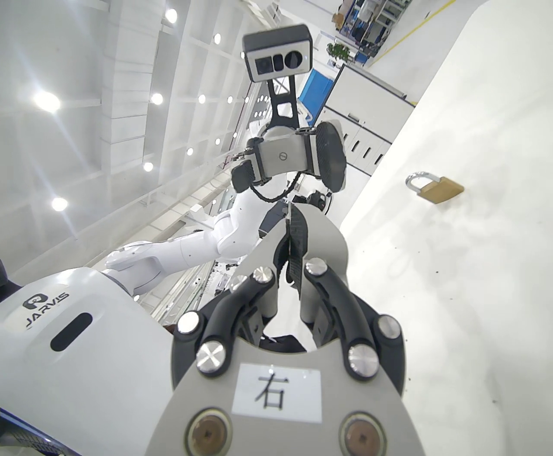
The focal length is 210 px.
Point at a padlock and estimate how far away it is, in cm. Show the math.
Pixel: (436, 189)
Opposite edges: (409, 175), (453, 197)
Span in the image = √((453 − 409)² + (197 − 175)²) = 49 px
Physical span ≈ 6.3 cm
Distance = focal length × physical span ÷ span in the image = 210 × 6.3 ÷ 49 = 27.0 cm
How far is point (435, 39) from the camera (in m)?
2.36
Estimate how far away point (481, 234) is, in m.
0.21
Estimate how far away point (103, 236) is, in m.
4.06
